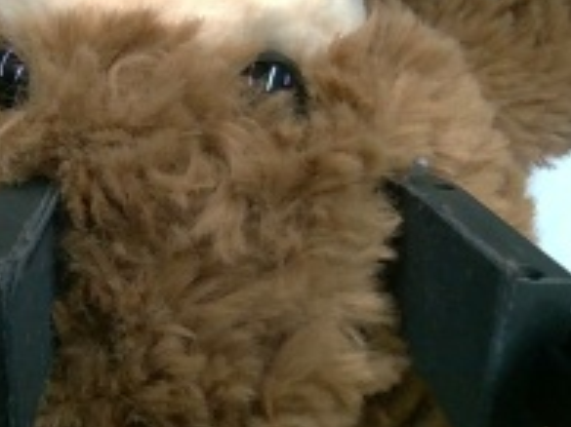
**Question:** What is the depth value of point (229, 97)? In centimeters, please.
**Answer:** Roughly 9.0 centimeters

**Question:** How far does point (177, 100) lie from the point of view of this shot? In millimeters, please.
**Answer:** Roughly 87 millimeters

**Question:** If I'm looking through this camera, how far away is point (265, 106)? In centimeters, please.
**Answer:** Roughly 9.2 centimeters

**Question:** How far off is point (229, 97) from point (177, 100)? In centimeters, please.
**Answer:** Roughly 0.8 centimeters

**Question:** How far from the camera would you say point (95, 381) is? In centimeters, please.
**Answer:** Roughly 8.6 centimeters

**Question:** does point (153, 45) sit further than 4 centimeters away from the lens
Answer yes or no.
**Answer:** Yes

